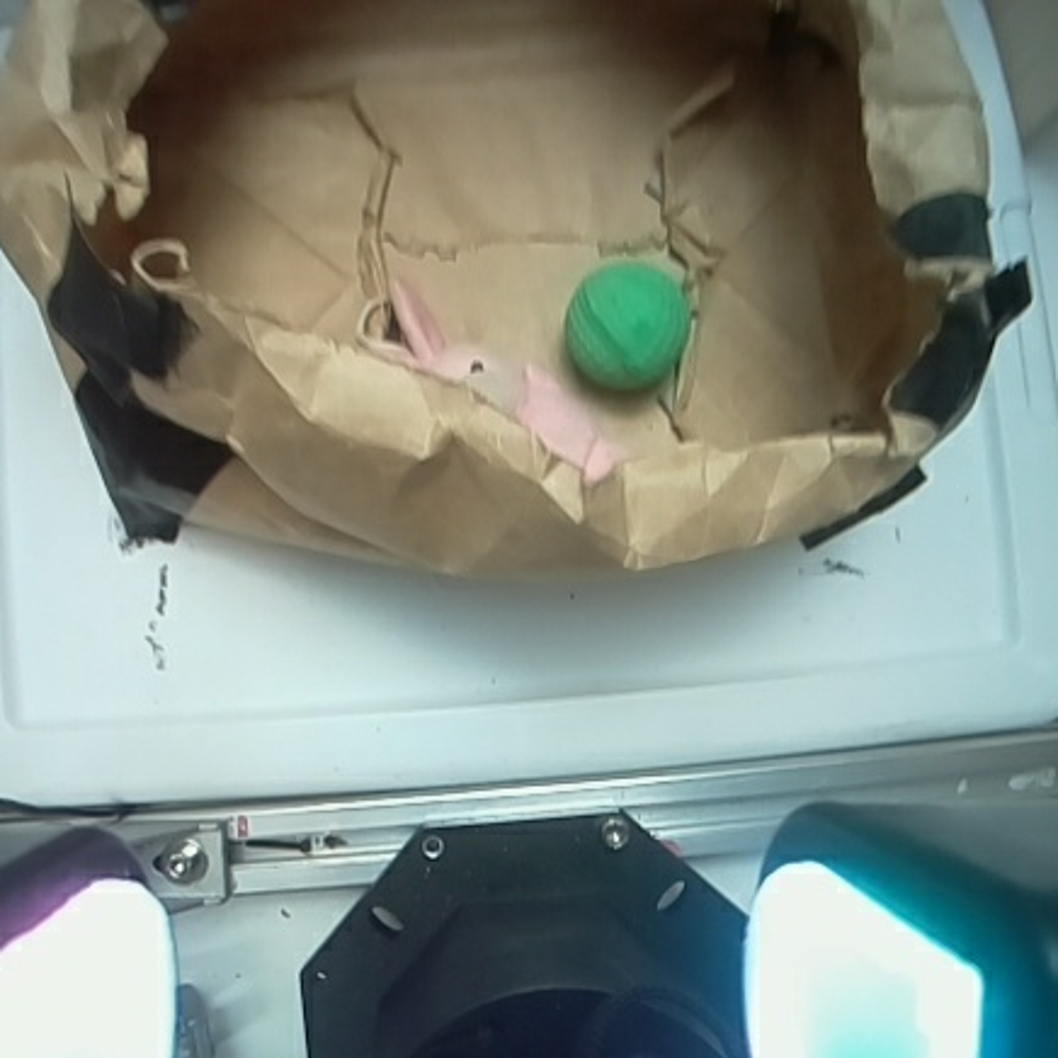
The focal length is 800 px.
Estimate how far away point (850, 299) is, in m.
0.274
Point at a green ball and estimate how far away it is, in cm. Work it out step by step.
Position in the image: (632, 328)
Edges: (622, 392), (631, 259)
Size in the image = √((631 - 622)² + (392 - 259)²) = 133 px
True size ≈ 4.3 cm
Distance from the camera = focal length × true size / size in the image = 800 × 4.3 / 133 = 25.9 cm
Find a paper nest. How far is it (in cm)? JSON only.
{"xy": [423, 486], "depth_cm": 18.8}
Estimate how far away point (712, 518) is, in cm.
18.9
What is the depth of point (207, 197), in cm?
28.6
